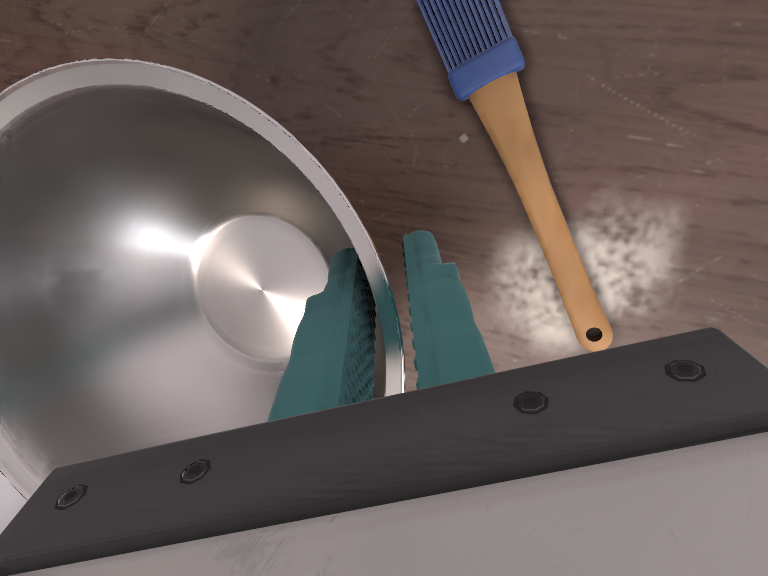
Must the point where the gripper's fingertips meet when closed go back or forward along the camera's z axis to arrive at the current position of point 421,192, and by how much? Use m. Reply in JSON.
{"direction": "forward", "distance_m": 0.087}

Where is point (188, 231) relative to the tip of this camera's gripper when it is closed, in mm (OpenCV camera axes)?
(-103, -22, 64)

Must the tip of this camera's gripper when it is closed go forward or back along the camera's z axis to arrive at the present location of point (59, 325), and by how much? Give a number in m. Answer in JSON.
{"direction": "forward", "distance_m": 0.042}

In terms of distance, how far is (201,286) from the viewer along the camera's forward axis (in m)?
0.263

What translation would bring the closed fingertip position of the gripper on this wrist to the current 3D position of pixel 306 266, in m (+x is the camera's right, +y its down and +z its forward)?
(-0.041, -0.003, 0.061)

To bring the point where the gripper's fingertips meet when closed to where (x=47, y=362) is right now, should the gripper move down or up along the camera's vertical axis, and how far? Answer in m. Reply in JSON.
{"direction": "down", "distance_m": 0.042}

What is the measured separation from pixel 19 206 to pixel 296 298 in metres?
0.123

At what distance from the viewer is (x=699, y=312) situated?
0.246 m

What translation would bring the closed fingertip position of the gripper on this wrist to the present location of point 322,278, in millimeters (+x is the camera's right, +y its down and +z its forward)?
(-33, 3, 60)

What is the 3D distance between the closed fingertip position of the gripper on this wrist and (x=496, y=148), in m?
0.106

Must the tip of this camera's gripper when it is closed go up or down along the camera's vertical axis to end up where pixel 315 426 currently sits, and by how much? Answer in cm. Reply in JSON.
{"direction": "down", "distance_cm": 2.9}

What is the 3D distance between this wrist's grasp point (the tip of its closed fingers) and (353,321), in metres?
0.056

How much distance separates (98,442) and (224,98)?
0.176 meters

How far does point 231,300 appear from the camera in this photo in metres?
0.261

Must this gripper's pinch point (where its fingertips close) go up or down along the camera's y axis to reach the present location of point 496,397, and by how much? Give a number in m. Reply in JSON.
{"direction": "down", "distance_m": 0.023}

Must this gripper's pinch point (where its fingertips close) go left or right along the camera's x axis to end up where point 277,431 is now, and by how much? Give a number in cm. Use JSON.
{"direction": "left", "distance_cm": 1.9}

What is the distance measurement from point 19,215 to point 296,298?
122mm

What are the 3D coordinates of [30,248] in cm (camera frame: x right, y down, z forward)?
(-15.4, -1.7, 20.9)

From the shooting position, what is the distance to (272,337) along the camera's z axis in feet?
0.856

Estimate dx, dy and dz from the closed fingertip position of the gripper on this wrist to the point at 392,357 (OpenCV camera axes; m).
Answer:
(0.001, 0.029, -0.037)
